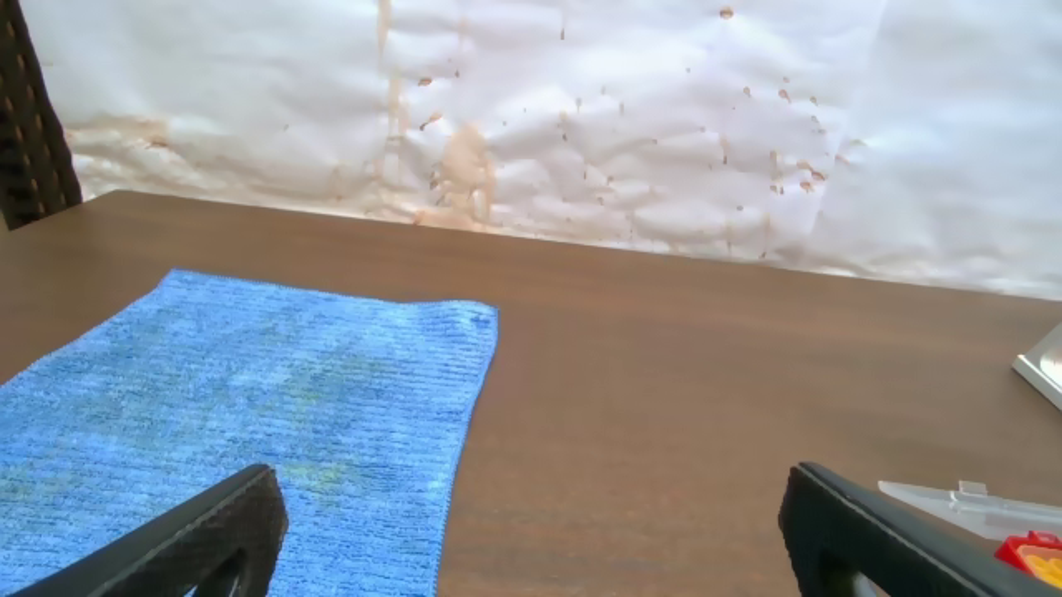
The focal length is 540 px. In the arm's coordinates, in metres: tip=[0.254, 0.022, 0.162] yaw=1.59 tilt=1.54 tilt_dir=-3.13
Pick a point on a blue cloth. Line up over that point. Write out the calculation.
Blue cloth: at (241, 373)
Going straight down, the gripper lands: below the image
Offset right in the image ~ -0.193 m
Offset up in the image ~ 0.222 m
Image right, in the arm's axes = (cos(yaw), sin(yaw)) = (cos(1.59), sin(1.59)) = (-0.019, 1.000)
Image up, in the arm's axes = (-sin(yaw), cos(yaw)) = (-1.000, -0.019)
Move = offset right * image right + offset up * image up = -0.193 * (-0.019, 1.000) + 0.222 * (-1.000, -0.019) = (-0.218, -0.197) m
Target = tip + move = (0.254, 0.022) + (-0.218, -0.197) = (0.036, -0.175) m
Distance to move = sqrt((-0.218)**2 + (-0.197)**2) = 0.294 m
Lined up before the move (within 0.02 m)? 0.294 >= 0.02, so no
